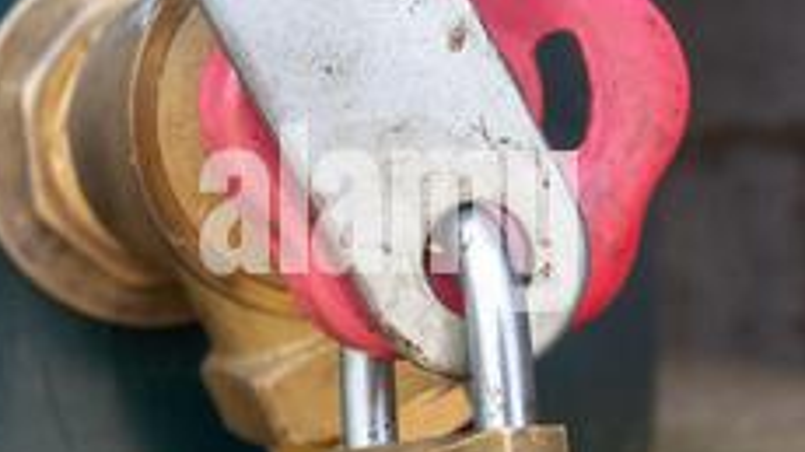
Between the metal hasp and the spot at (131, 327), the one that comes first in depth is the metal hasp.
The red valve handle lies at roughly 0.411m from the camera.
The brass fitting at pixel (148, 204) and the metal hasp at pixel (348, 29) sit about 0.058m from each other.
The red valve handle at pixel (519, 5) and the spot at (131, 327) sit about 0.099m from each other.
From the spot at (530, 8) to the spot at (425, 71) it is 0.033m.
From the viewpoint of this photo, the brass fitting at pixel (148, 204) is 0.428m away.
